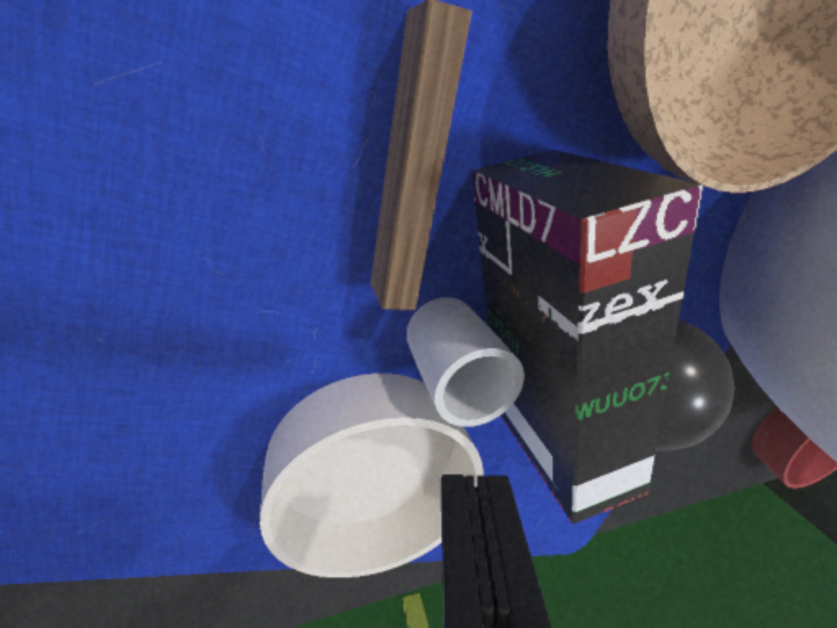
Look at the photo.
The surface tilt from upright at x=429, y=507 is 2 deg.
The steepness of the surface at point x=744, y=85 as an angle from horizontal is 33 deg.
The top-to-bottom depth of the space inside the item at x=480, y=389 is 1.2 inches.
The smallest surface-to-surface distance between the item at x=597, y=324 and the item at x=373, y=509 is 0.8 inches.
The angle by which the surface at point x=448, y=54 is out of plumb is 90 deg.
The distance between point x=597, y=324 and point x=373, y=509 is 5.9 inches.
